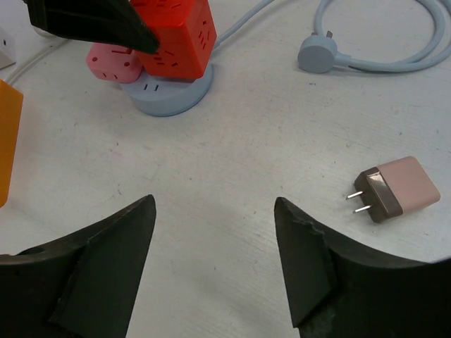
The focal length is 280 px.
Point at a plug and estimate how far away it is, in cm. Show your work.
Position in the image: (397, 188)
Endpoints: (382, 165), (400, 215)
Size in the image = sqrt((400 - 382)^2 + (215 - 165)^2) = 53 px
Actual size: about 4.1 cm
Depth = focal length * actual size / size in the image = 280 * 4.1 / 53 = 21.7 cm
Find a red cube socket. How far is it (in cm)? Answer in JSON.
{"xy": [182, 24], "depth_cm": 20.9}
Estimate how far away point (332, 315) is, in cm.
6.9
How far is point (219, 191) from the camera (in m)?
0.260
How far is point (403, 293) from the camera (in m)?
0.047
